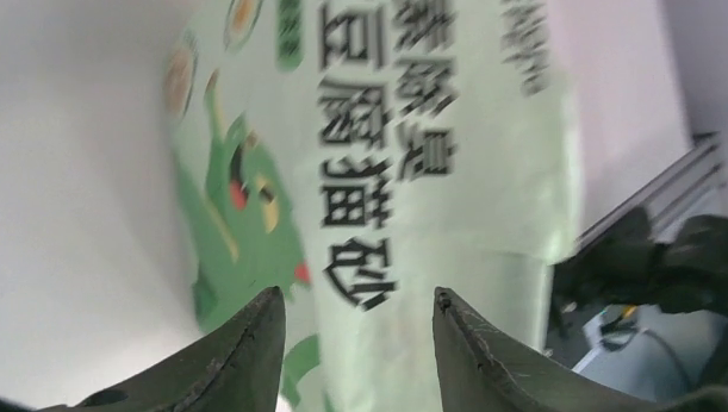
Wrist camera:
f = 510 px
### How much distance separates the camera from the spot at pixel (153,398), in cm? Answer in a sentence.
The spot at pixel (153,398) has a depth from the camera of 6.9 cm.

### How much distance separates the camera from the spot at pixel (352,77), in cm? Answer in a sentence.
The spot at pixel (352,77) has a depth from the camera of 20.5 cm.

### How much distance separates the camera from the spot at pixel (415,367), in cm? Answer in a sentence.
The spot at pixel (415,367) has a depth from the camera of 19.5 cm.

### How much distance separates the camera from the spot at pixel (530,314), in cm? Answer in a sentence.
The spot at pixel (530,314) has a depth from the camera of 19.5 cm.

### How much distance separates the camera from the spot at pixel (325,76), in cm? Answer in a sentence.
The spot at pixel (325,76) has a depth from the camera of 20.4 cm.

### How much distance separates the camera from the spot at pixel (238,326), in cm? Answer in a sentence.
The spot at pixel (238,326) has a depth from the camera of 10.8 cm.

